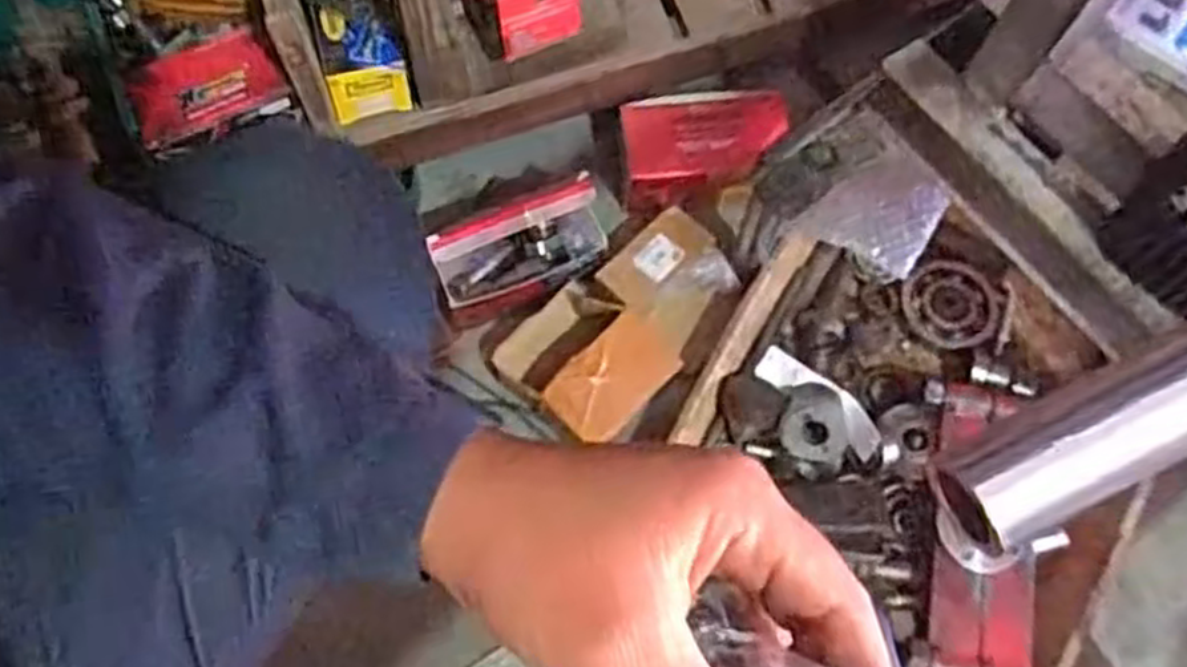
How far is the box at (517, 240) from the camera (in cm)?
72.5
